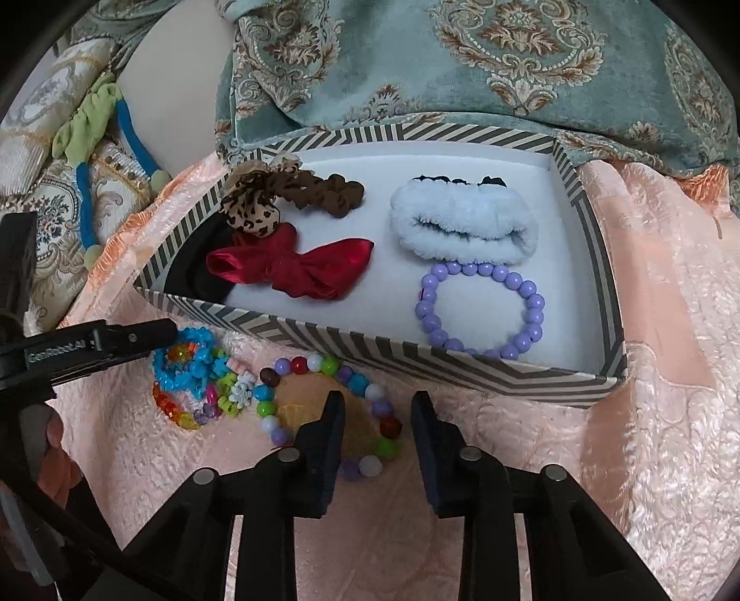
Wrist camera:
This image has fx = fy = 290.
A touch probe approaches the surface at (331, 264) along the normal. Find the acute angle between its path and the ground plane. approx. 79 degrees
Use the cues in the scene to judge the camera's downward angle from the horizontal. approx. 51 degrees
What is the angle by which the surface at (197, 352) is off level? approx. 14 degrees
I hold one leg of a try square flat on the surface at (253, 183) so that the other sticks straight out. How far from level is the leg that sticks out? approx. 12 degrees
